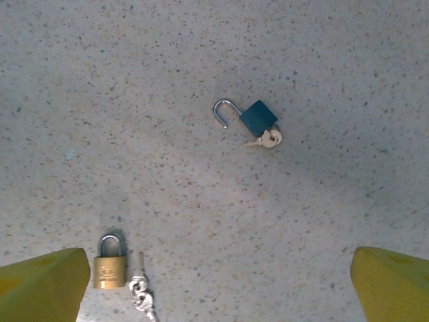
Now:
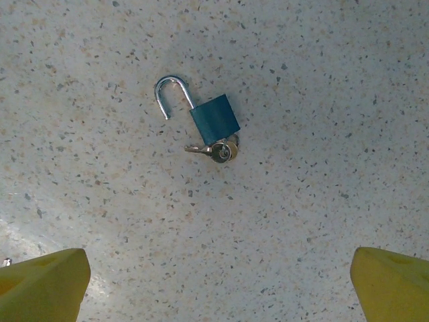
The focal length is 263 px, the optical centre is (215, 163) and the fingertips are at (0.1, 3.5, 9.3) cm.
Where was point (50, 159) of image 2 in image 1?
[157, 173]
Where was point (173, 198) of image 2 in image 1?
[245, 183]
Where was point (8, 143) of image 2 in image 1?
[131, 169]
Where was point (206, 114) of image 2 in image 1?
[250, 115]
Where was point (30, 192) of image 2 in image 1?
[148, 199]
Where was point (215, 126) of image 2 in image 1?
[258, 122]
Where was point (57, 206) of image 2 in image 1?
[166, 206]
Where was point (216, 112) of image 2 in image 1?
[257, 112]
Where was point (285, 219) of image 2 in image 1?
[339, 181]
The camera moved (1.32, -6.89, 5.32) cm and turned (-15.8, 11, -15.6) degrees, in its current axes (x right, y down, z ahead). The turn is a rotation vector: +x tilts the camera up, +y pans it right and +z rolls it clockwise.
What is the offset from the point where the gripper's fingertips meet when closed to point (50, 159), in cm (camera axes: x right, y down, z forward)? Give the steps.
Match in image 1: (157, 173)
Lens distortion: small
Corrected for the turn = (157, 173) rotated by (15.8, -11, 15.6) degrees = (108, 73)
Shift in y = 73 - 159 = -86 px
Pixels from centre = 73 - 163 = -90 px
Depth = (focal length · move down - pixels from centre · move ahead) / shift = (263 · (-6.89) - (-90) · 5.32) / (-86) = (-1812.07 - (-478.8)) / (-86) = -1333.27 / (-86) = 15.5 cm
Right of the camera = (x - centre x) · depth / focal length = (50 - 215) · 15.5 / 263 = -9.7 cm
Down from the camera = (y - centre y) · depth / focal length = (159 - 163) · 15.5 / 263 = -0.2 cm
From the fingertips = (right, down, depth) - fingertips = (-9.7, -0.2, 15.5) - (0.1, 3.5, 9.3) = (-9.8, -3.7, 6.2) cm
Would closing now pinch that exact spot? no
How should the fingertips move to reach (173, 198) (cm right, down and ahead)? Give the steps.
Match in image 1: (245, 183)
Lens distortion: small
Corrected for the turn = (245, 183) rotated by (15.8, -11, 15.6) degrees = (198, 111)
Shift in y = 111 - 198 = -87 px
Pixels from centre = 111 - 163 = -52 px
Depth = (focal length · move down - pixels from centre · move ahead) / shift = (263 · (-6.89) - (-52) · 5.32) / (-87) = (-1812.07 - (-276.64)) / (-87) = -1535.43 / (-87) = 17.6 cm
Right of the camera = (x - centre x) · depth / focal length = (173 - 215) · 17.6 / 263 = -2.8 cm
Down from the camera = (y - centre y) · depth / focal length = (198 - 163) · 17.6 / 263 = 2.3 cm
From the fingertips = (right, down, depth) - fingertips = (-2.8, 2.3, 17.6) - (0.1, 3.5, 9.3) = (-2.9, -1.2, 8.3) cm
Would closing now pinch that exact spot? no
